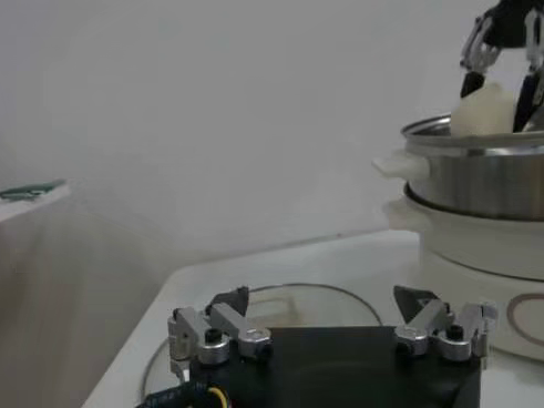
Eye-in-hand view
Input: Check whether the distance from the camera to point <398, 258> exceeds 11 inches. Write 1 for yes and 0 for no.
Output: 1
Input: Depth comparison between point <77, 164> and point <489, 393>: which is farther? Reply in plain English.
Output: The farther one is point <77, 164>.
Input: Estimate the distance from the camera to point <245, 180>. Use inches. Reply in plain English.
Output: Its depth is about 28.4 inches.
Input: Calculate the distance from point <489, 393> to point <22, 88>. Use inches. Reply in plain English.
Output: Looks like 33.5 inches.
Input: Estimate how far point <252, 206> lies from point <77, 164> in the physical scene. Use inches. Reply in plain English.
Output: It comes to 13.7 inches.
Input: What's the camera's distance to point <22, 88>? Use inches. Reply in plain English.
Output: Around 27.8 inches.
